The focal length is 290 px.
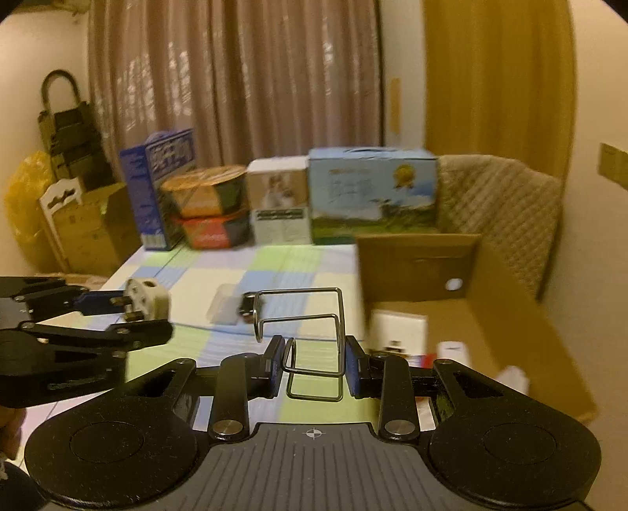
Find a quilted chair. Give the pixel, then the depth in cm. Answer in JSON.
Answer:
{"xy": [499, 208], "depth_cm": 66.7}

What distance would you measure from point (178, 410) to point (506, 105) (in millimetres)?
878

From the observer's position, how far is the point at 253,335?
17.94 inches

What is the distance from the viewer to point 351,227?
0.644 metres

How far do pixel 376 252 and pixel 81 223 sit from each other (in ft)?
4.375

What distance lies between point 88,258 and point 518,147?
1761 millimetres

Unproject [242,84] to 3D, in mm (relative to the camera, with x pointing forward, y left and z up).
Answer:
(1306, 373, 993)

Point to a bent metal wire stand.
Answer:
(341, 331)

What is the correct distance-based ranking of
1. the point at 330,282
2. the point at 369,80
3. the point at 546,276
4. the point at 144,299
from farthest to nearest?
the point at 369,80
the point at 546,276
the point at 330,282
the point at 144,299

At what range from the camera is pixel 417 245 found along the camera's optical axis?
430mm

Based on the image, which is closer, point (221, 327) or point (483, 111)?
point (221, 327)

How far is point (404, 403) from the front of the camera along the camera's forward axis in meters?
0.067

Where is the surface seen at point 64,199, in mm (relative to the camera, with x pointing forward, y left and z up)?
(1150, 1364, 396)

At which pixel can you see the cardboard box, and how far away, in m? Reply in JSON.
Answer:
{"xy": [510, 315], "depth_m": 0.328}

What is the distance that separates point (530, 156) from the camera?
2.034 ft

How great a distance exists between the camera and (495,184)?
0.642 m

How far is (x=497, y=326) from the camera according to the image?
365 millimetres

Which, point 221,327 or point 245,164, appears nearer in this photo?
point 221,327

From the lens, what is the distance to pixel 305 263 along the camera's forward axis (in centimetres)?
61.5

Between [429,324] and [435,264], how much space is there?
0.320ft
